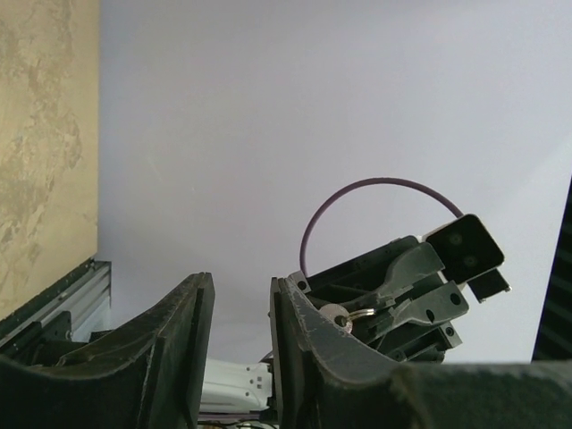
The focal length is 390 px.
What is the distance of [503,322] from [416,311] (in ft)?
2.507

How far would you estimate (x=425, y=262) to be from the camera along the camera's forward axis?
10.10 inches

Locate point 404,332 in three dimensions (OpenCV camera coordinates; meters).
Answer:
(0.072, 0.073, 0.239)

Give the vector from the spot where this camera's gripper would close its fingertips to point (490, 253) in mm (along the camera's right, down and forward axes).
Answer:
(162, 2, 133)

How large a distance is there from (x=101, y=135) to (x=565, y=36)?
35.46 inches

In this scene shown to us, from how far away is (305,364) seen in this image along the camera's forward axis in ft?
0.234

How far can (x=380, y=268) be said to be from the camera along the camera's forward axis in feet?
0.850

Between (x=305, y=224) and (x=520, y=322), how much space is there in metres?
0.518

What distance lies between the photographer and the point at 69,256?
58.0cm

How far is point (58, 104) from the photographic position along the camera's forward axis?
514 mm

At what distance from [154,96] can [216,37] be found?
0.529ft

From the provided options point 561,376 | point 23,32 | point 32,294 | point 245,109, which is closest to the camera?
point 561,376

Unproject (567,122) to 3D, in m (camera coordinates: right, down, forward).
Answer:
(0.551, -0.180, 0.787)

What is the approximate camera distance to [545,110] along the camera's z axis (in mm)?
779

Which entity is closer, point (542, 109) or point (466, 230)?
point (466, 230)

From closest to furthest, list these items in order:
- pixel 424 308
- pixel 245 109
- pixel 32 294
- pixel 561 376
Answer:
pixel 561 376 < pixel 424 308 < pixel 32 294 < pixel 245 109

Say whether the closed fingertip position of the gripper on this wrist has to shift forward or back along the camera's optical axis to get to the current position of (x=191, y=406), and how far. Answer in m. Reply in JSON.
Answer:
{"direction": "back", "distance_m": 0.035}

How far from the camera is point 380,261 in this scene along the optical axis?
263 mm

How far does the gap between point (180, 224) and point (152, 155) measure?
14.6 cm

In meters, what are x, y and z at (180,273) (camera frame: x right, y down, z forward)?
(-0.215, 0.121, 0.770)

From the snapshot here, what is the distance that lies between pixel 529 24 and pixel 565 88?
0.142m

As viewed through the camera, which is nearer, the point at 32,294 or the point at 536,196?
the point at 32,294

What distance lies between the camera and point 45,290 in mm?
512

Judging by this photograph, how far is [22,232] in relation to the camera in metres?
0.445

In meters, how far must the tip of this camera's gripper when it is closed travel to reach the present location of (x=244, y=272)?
0.643

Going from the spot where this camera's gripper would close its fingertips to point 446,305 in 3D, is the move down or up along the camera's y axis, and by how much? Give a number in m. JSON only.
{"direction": "down", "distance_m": 0.031}

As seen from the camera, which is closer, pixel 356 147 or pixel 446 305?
pixel 446 305
